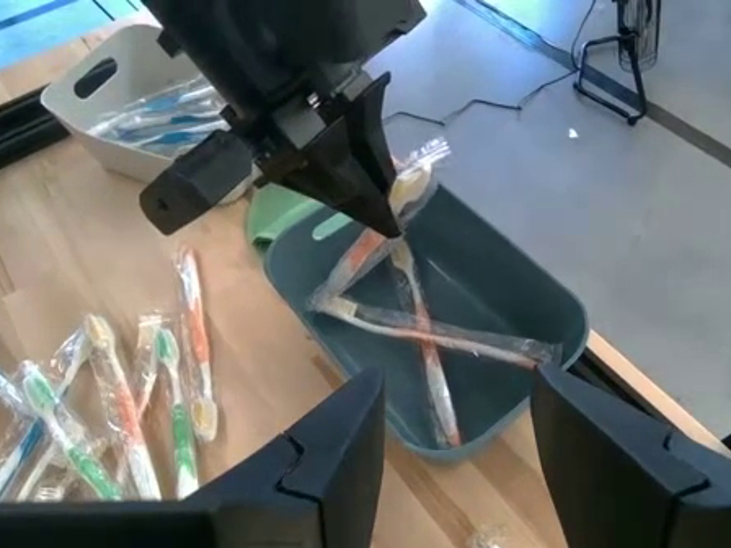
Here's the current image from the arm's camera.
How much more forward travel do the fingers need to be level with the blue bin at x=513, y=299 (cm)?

27 centimeters

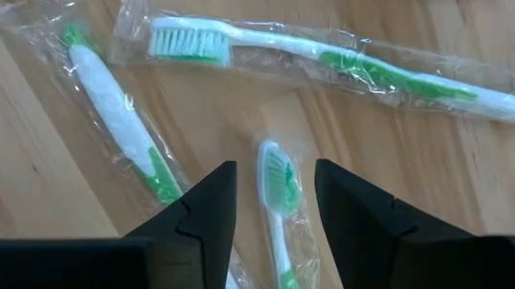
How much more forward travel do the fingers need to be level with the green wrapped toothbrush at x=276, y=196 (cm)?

2 centimeters

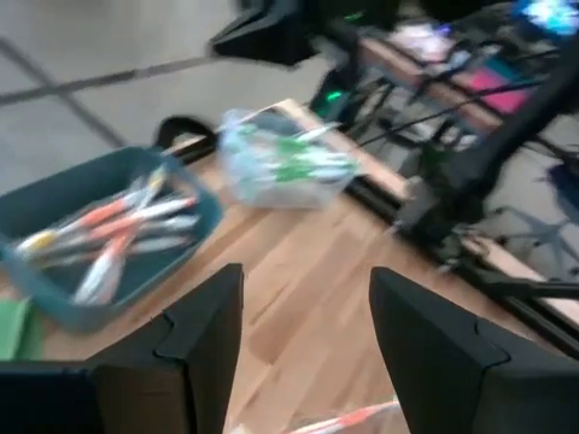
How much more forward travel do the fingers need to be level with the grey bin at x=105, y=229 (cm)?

27 centimeters

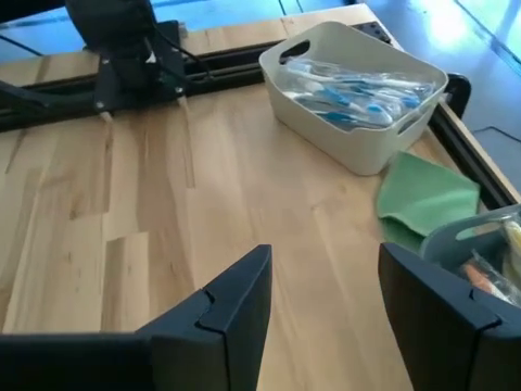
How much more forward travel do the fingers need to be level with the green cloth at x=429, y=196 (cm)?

25 centimeters

